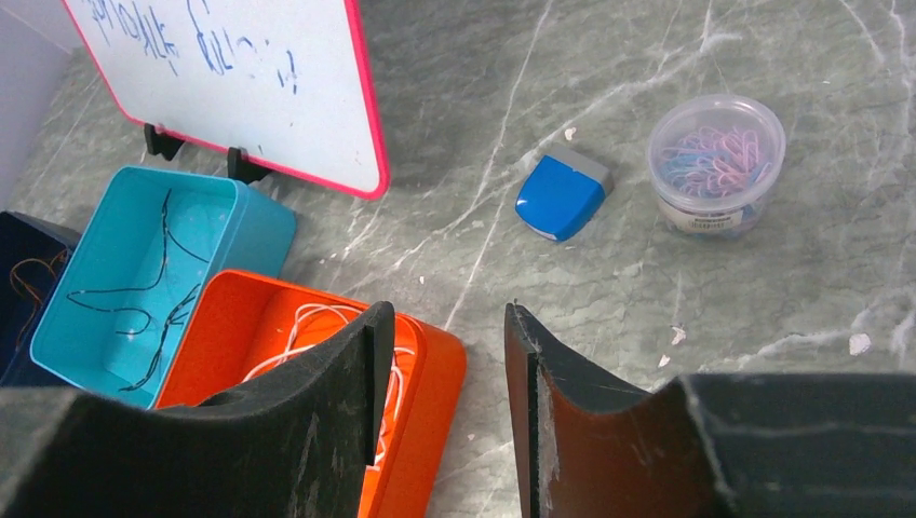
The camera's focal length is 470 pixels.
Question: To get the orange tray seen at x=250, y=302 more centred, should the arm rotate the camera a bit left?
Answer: yes

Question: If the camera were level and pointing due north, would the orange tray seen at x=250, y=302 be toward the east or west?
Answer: west

